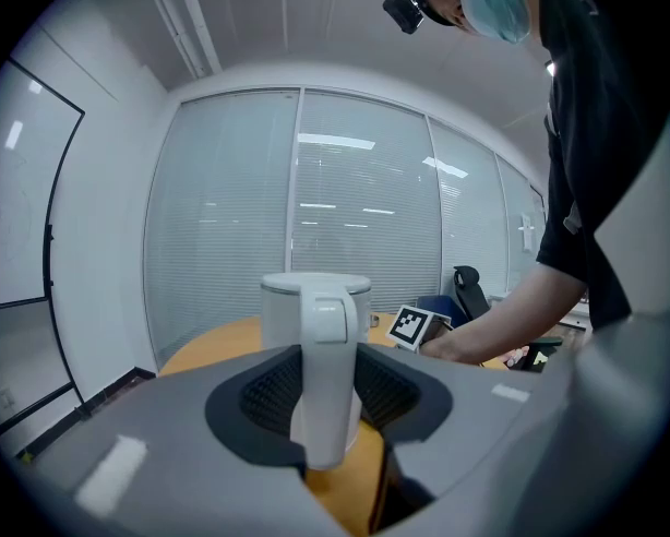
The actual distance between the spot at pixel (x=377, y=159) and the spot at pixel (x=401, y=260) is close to 722 millimeters.
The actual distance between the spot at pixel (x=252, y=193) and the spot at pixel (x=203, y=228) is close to 375 millimeters.
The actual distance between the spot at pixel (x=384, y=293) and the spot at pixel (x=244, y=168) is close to 1209 millimeters.
